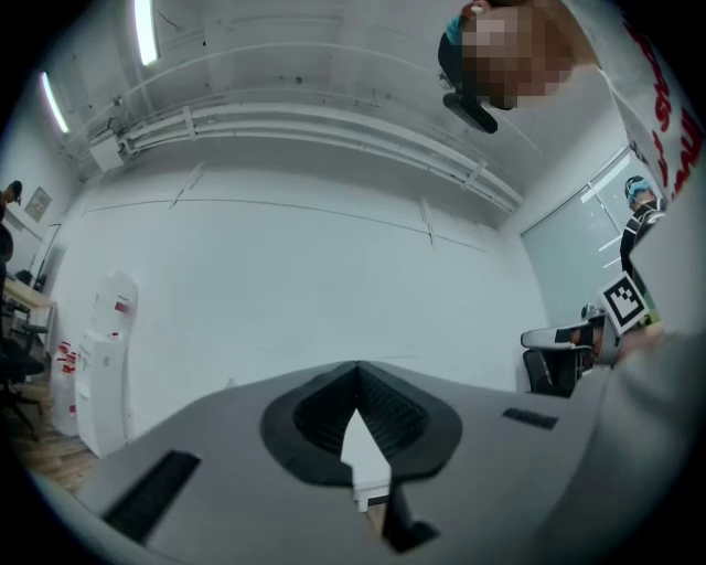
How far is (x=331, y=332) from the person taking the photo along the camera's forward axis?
1.03 metres

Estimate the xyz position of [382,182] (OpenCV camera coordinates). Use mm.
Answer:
(297, -1051, 1597)

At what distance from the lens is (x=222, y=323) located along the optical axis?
2.775 feet

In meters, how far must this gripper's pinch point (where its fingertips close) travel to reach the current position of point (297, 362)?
0.98

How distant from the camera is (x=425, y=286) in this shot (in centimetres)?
133.8

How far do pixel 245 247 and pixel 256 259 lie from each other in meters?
0.13

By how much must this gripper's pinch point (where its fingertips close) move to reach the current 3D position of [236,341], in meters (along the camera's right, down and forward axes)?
(-0.712, 0.306, 0.736)

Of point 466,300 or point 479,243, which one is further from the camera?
point 479,243

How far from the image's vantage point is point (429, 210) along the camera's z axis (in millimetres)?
1670

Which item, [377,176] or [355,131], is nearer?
[355,131]

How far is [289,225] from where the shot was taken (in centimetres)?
116.6

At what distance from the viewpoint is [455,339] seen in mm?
1271

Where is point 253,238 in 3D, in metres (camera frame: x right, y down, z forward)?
(-0.717, -0.305, 1.059)

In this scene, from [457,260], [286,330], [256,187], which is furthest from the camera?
[457,260]

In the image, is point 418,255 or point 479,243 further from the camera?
point 479,243

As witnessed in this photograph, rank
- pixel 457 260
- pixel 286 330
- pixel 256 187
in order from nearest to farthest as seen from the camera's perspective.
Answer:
pixel 286 330
pixel 256 187
pixel 457 260

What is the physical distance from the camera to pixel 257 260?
1027mm

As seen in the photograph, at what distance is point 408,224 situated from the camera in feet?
4.92

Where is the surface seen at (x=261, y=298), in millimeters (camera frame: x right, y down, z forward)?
(-580, 106, 968)

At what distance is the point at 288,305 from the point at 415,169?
2.22 meters

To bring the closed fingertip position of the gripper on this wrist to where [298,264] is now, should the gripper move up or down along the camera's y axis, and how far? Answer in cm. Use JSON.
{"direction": "up", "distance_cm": 17.3}

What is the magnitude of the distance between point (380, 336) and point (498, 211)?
2896mm

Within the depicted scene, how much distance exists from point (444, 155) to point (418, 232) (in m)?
0.86

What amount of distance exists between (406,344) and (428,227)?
1160 mm

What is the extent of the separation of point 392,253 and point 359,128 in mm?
1168

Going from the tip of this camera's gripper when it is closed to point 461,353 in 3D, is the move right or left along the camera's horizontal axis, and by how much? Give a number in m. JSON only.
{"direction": "right", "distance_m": 0.935}

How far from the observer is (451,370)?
3.862 feet
